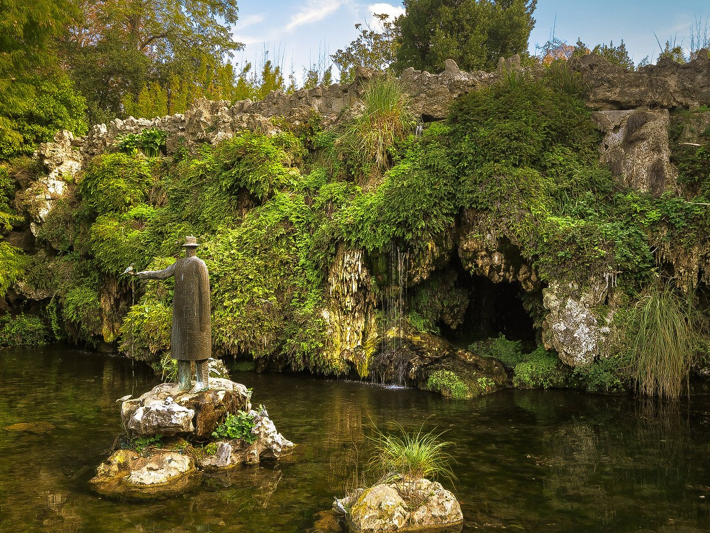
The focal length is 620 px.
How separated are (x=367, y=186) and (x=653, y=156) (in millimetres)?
5388

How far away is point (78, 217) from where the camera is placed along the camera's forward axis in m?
16.4

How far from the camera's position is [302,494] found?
604 cm

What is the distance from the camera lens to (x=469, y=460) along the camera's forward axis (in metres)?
6.98

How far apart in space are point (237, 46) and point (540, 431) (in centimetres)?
2324

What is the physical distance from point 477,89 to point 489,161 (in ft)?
9.00

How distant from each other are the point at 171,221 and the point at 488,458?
1008 centimetres

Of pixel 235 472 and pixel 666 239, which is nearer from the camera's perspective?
pixel 235 472

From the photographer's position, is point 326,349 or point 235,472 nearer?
point 235,472

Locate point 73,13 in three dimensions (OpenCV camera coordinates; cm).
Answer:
(-741, -665, 1600)

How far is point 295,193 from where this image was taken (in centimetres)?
1347

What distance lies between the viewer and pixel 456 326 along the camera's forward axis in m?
12.3

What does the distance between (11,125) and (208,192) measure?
21.6 ft

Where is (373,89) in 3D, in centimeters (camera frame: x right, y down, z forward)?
(39, -389, 1348)

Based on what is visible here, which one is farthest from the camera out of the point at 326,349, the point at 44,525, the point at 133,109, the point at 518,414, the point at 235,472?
the point at 133,109

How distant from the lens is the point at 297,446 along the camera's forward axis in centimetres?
756

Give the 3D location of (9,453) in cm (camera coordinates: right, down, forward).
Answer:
(-414, 223, 735)

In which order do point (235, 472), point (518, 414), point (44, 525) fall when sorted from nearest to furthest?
point (44, 525) < point (235, 472) < point (518, 414)

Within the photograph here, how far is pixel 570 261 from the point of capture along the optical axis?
10469 mm

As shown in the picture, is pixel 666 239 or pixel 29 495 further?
pixel 666 239

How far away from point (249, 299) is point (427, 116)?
18.5 feet

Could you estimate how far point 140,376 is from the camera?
12.0 metres

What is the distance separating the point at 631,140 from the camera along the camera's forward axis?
11.6 m
